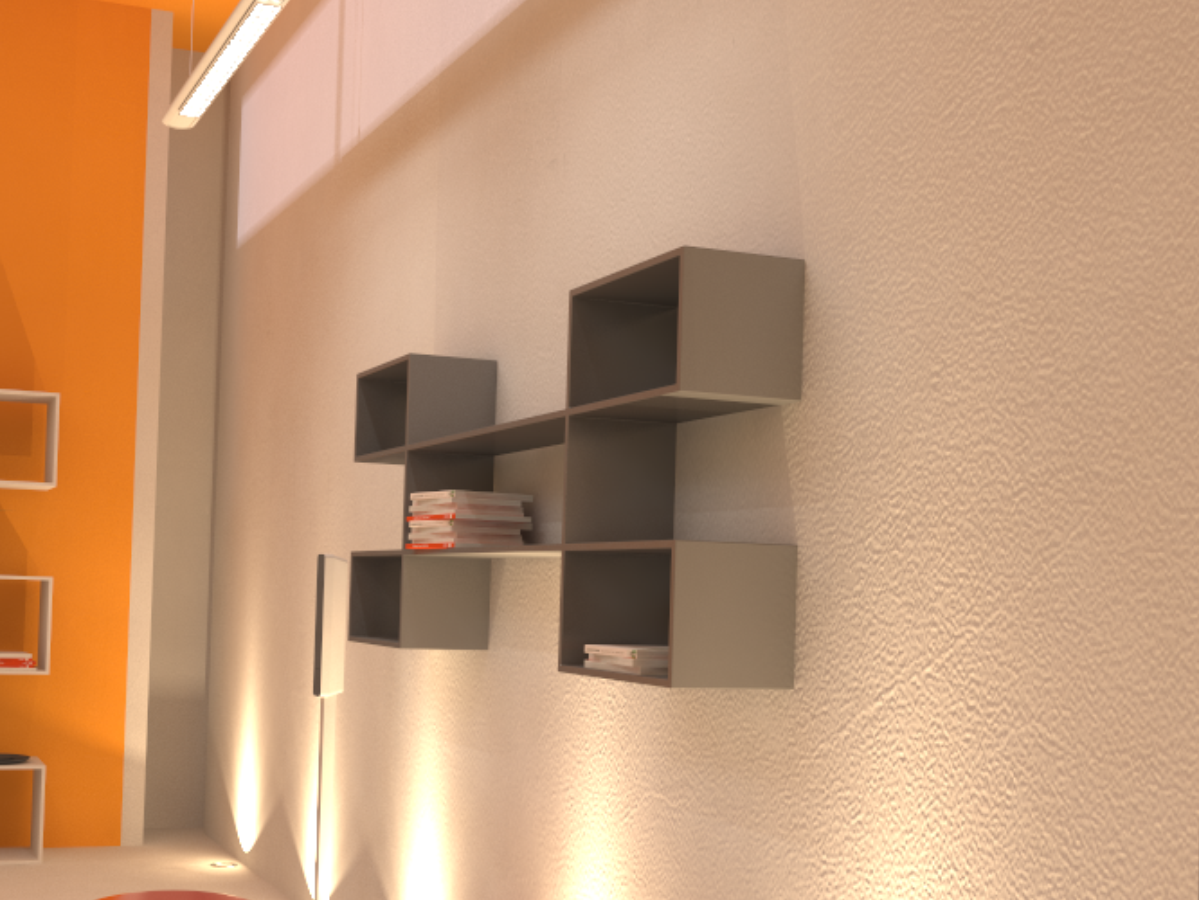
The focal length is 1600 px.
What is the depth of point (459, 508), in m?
4.079
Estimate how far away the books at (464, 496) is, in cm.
408.1
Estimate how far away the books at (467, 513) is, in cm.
407.7
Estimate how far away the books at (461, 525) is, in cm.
407.9
